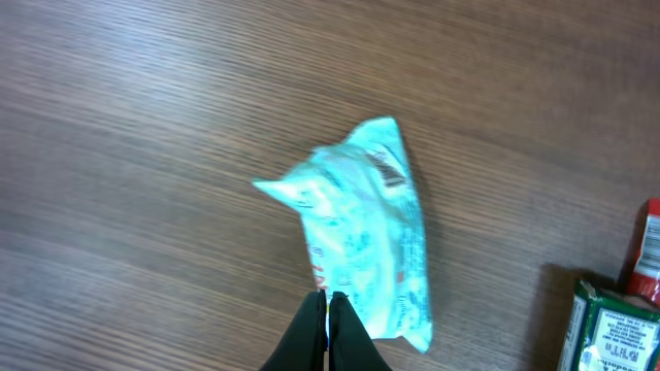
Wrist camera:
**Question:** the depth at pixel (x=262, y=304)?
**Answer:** I'd estimate 0.209 m.

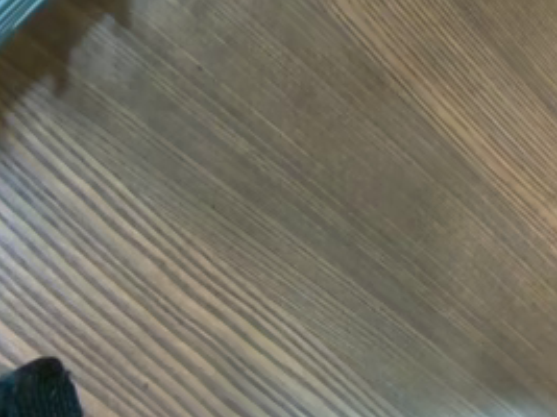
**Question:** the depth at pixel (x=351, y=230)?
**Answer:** I'd estimate 0.340 m.

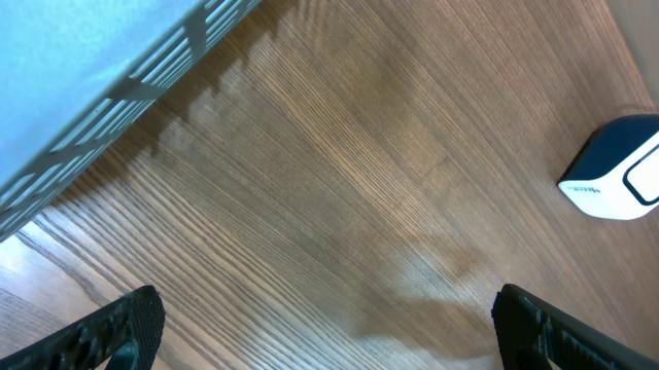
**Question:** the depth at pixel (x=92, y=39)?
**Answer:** I'd estimate 0.111 m.

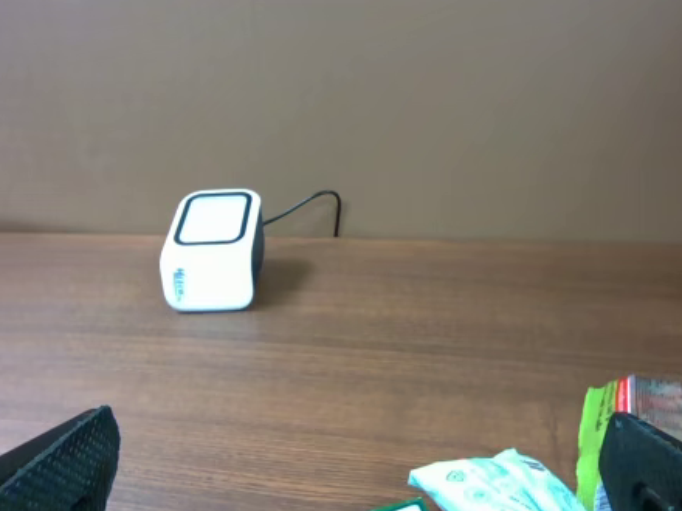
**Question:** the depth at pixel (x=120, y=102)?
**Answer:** I'd estimate 0.624 m.

